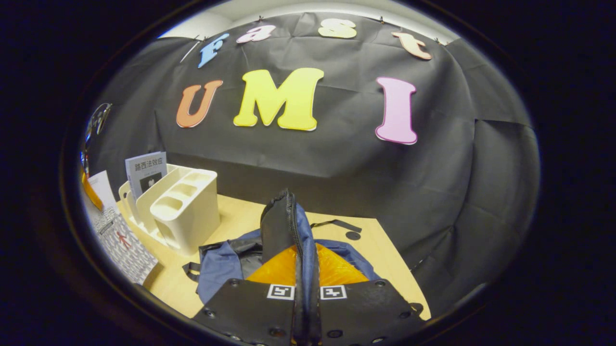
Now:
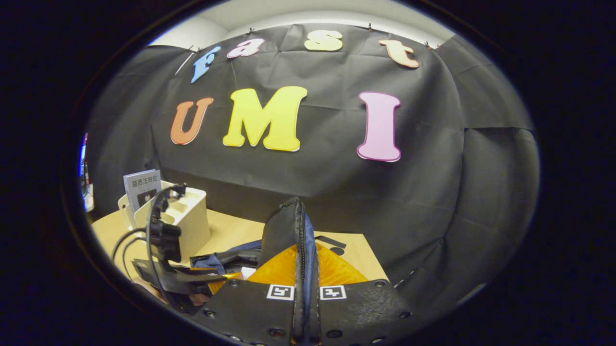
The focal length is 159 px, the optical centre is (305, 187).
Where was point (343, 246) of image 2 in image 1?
[359, 230]
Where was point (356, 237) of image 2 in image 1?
[371, 221]
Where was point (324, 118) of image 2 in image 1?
[341, 99]
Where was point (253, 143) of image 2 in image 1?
[266, 122]
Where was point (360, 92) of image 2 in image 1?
[376, 76]
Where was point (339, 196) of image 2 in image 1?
[356, 178]
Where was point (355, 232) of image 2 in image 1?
[369, 216]
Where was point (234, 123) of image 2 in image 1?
[246, 103]
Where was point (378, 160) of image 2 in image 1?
[396, 142]
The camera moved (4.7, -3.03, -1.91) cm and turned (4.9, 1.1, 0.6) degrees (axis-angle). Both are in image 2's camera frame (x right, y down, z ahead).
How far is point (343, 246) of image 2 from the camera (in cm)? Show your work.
Same point in image 1: (359, 230)
Lens distortion: too large to triangulate
Estimated depth ≈ 55.8 cm
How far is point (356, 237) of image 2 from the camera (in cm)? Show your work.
Same point in image 1: (371, 221)
Lens distortion: too large to triangulate
Estimated depth ≈ 63.3 cm
